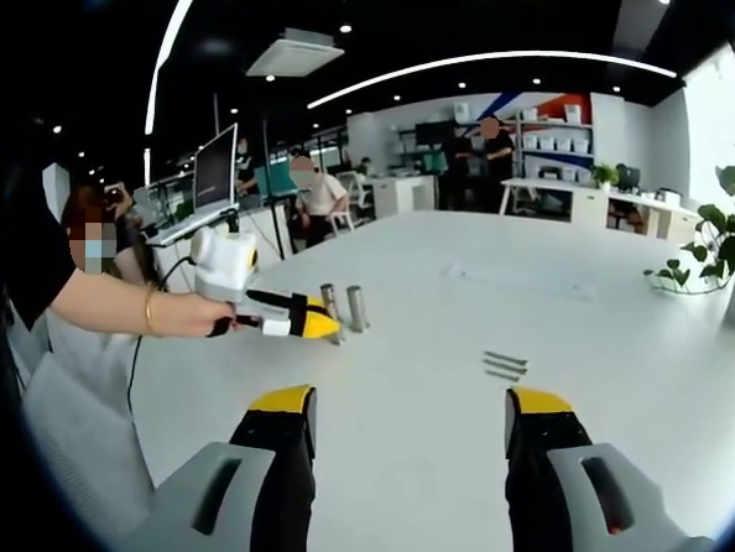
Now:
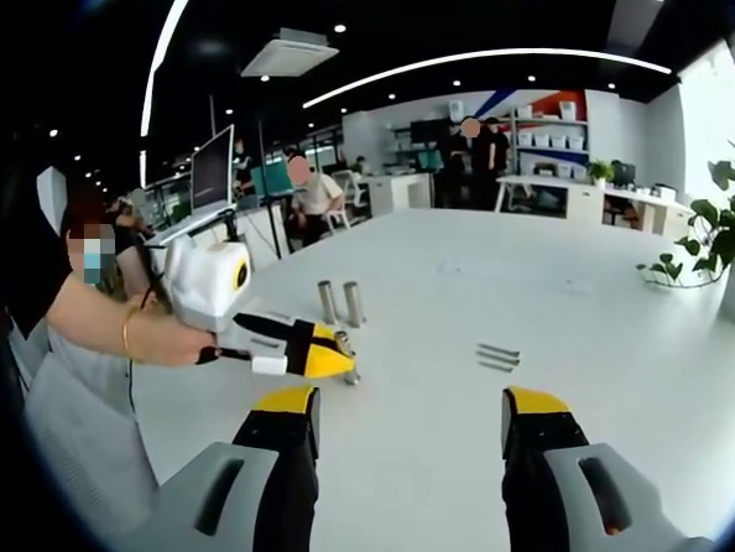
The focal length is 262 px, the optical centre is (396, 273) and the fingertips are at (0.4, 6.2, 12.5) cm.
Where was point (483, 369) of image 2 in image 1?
[489, 377]
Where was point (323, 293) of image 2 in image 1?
[325, 297]
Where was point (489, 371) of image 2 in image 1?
[495, 380]
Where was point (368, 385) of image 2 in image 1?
[367, 386]
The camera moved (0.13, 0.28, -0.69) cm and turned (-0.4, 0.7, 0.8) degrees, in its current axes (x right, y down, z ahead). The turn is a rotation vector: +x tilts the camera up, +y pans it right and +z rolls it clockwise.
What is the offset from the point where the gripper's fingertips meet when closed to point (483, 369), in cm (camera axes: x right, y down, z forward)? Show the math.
In image 1: (489, 377)
Lens distortion: too large to triangulate
Depth ≈ 26.9 cm
Right of the camera ≈ 9.7 cm
Down from the camera ≈ 10.8 cm
From the fingertips = (right, down, depth) - fingertips = (9.7, 10.8, 26.9) - (0.4, 6.2, 12.5) = (9.3, 4.6, 14.4) cm
Is that point where the fingertips would close? no
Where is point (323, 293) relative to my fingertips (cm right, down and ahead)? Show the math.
In image 1: (325, 297)
Lens distortion: small
Without the rotation = (325, 297) rotated by (0.4, -0.7, -0.8) degrees = (322, 296)
Disparity in y = 296 - 293 = 3 px, too small to triangulate
Depth ≈ 36.4 cm
Right of the camera ≈ -10.5 cm
Down from the camera ≈ 2.9 cm
From the fingertips = (right, down, depth) - fingertips = (-10.5, 2.9, 36.4) - (0.4, 6.2, 12.5) = (-10.9, -3.3, 23.9) cm
Is that point where the fingertips would close? no
